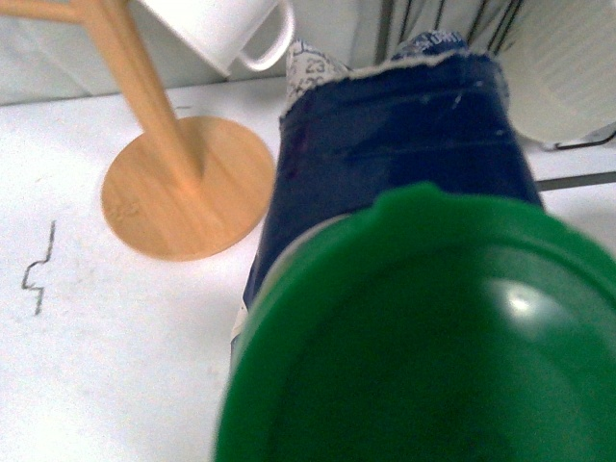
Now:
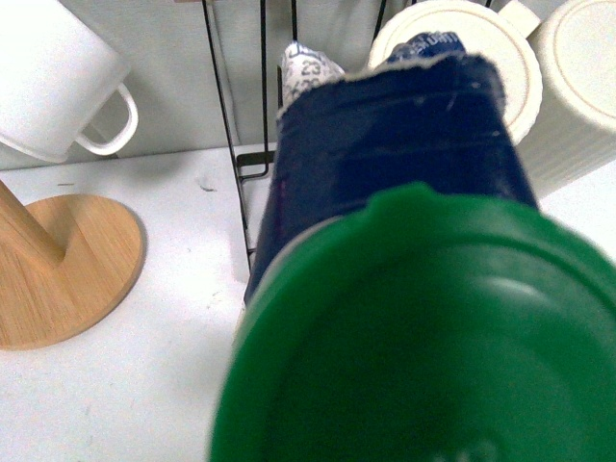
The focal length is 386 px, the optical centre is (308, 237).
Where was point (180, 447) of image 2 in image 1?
hidden
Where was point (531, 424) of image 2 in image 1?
on the gripper
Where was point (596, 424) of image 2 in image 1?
on the gripper
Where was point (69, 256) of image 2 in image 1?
[208, 176]
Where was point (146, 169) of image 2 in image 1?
[260, 94]
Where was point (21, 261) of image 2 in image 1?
[165, 180]
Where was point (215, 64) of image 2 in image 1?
out of view
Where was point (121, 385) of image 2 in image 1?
hidden
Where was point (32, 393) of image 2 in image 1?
[195, 298]
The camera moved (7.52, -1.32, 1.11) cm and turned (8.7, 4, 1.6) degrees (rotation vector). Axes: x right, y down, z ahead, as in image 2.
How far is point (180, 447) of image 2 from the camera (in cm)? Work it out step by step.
Match in image 1: hidden, so can't triangulate
Estimated depth ≈ 21.2 cm
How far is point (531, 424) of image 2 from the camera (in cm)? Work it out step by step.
Match in image 1: it moves with the camera, so can't triangulate
Estimated depth ≈ 5.9 cm
